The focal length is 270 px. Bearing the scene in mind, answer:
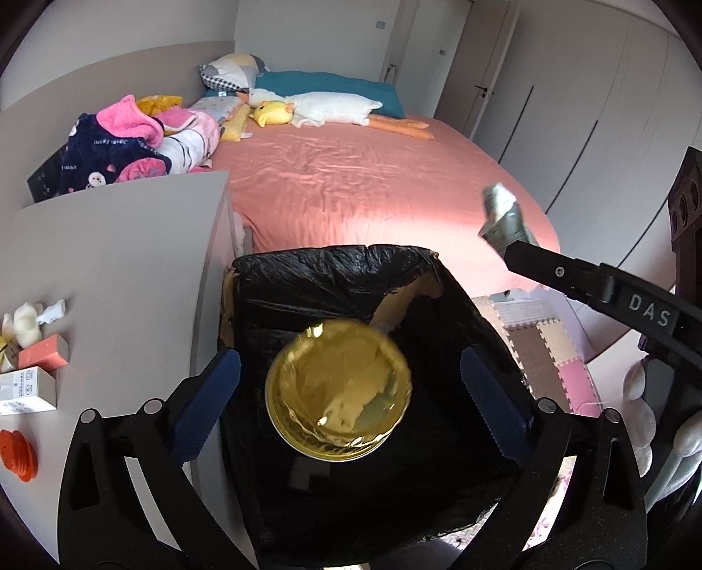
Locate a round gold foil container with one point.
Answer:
(338, 390)

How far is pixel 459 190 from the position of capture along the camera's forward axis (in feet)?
3.487

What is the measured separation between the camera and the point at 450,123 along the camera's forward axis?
2525 millimetres

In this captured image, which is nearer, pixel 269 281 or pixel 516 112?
pixel 269 281

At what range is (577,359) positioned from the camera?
120.6 centimetres

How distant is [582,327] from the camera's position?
55.03 inches

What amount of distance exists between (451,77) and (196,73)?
2.671 m

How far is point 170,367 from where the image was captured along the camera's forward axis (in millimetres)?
152

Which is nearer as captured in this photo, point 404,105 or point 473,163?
point 473,163

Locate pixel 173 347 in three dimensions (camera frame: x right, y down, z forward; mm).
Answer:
(-131, 50, 162)

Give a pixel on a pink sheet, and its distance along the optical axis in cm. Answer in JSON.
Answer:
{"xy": [351, 184], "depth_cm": 91.6}

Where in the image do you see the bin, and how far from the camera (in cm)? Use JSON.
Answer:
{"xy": [334, 272], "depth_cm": 40.1}

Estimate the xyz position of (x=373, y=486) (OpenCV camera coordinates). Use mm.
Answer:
(32, 330, 338)

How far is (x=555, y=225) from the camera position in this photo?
160.3cm

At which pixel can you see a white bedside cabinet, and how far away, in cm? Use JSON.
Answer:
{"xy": [132, 272], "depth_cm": 19.0}

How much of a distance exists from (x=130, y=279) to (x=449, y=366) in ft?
1.445

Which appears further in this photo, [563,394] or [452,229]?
[563,394]

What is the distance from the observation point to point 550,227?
109.2 cm

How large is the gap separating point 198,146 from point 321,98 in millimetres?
903

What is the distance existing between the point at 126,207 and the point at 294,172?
72.0cm

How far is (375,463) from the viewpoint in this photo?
0.366 metres
